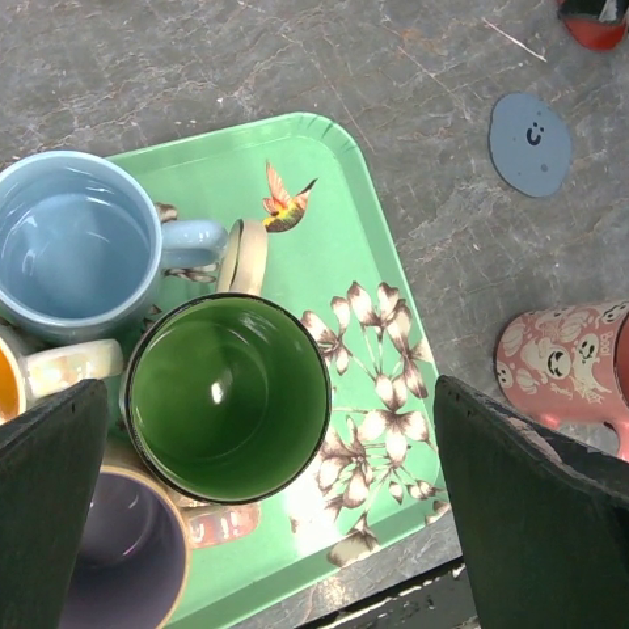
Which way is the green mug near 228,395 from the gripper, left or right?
Left, that's it.
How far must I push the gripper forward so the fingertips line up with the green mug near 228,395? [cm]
About 11.7 cm.
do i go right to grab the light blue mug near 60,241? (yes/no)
No.
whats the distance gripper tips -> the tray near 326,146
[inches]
It's 12.1 in.
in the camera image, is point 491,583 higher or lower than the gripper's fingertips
In the camera image, point 491,583 appears lower than the gripper's fingertips.
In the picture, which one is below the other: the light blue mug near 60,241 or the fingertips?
In the picture, the fingertips are below the light blue mug near 60,241.
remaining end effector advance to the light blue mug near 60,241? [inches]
Still 7.3 in.
